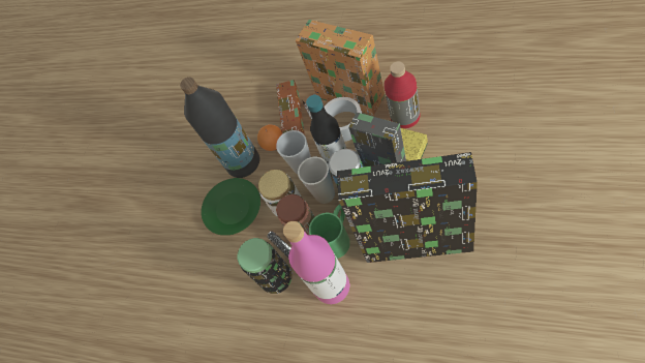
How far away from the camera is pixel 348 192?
859 mm

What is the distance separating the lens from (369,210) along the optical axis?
35.27 inches

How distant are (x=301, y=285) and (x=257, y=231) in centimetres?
16.7

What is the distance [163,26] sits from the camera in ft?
5.237

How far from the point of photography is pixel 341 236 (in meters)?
1.075

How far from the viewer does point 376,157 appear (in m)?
1.120

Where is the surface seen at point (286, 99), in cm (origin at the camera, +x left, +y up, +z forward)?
(8.6, 19.8, 131.1)

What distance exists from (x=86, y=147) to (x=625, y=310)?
1.301m

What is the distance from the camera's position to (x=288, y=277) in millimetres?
1115

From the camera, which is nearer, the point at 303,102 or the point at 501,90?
the point at 501,90

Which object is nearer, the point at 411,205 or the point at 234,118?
the point at 411,205

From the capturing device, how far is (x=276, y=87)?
1337 millimetres

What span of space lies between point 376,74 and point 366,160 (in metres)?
0.204

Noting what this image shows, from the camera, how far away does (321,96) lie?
1.325 meters

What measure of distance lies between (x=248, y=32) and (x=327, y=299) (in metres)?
0.812

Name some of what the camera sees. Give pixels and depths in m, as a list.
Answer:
- bottle (316, 265): 0.923 m
- jar (276, 187): 1.125 m
- cup (314, 174): 1.178 m

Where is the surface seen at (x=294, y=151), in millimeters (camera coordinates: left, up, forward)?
(65, 69, 1240)
